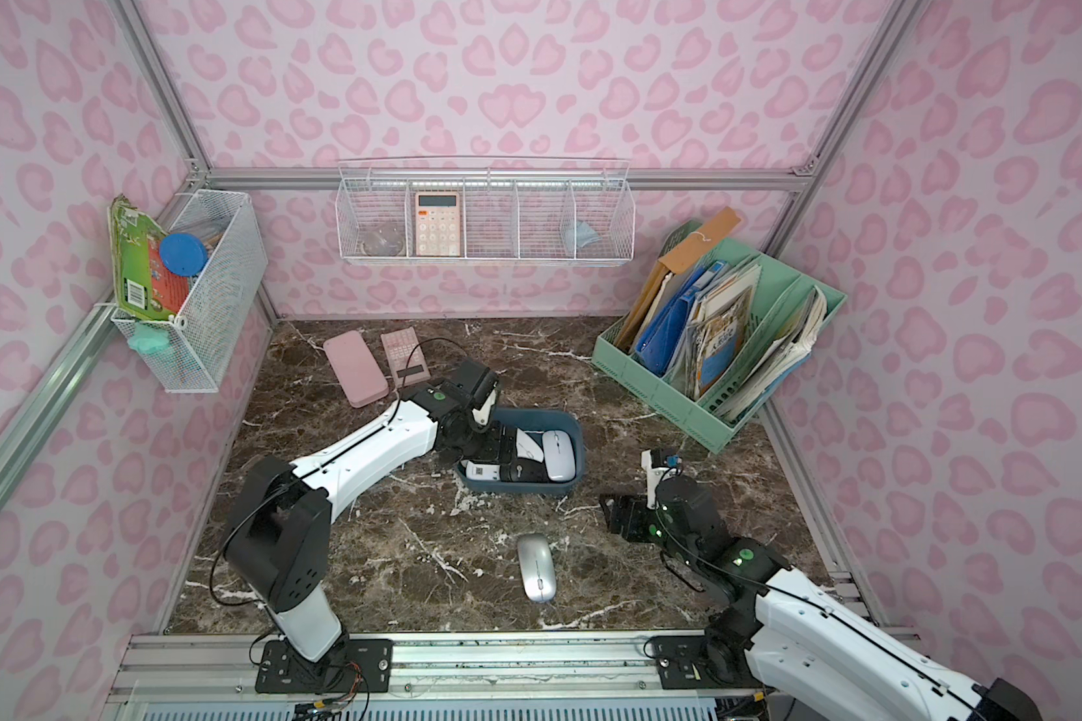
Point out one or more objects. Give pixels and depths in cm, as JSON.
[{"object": "white slim computer mouse", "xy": [560, 461], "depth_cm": 95.2}, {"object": "white boxy computer mouse", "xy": [474, 471], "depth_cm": 90.6}, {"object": "black computer mouse", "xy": [524, 471], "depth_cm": 90.4}, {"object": "teal storage box", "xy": [532, 420], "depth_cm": 100.4}, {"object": "silver computer mouse", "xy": [535, 557], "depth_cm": 86.6}, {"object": "white flat computer mouse", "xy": [525, 448], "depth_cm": 95.7}]
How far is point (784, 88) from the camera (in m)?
0.862
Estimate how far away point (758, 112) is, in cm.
89.8
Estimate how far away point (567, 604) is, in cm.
80.6
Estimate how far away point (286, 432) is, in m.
1.022
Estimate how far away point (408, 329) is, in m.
1.189
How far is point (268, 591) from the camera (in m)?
0.457
